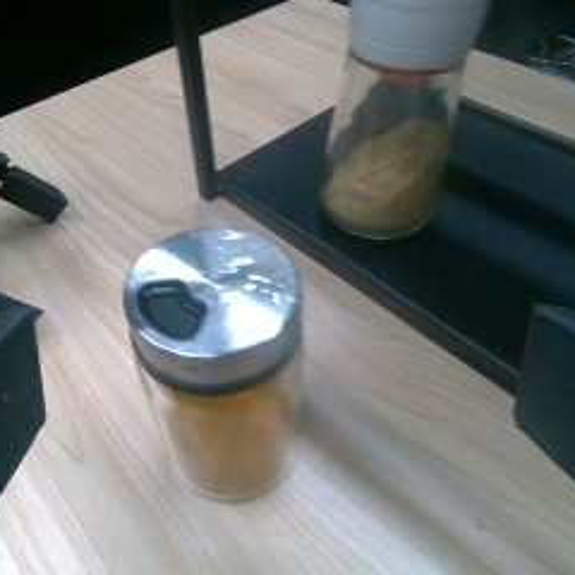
the silver shaker lid seen at (216,360) span across (inches): 1.8
the white lid seen at (415,32) distance from viewpoint (inches): 8.3
the white lid seen at (415,32) ↔ the silver shaker lid seen at (216,360) distance (inches): 6.5
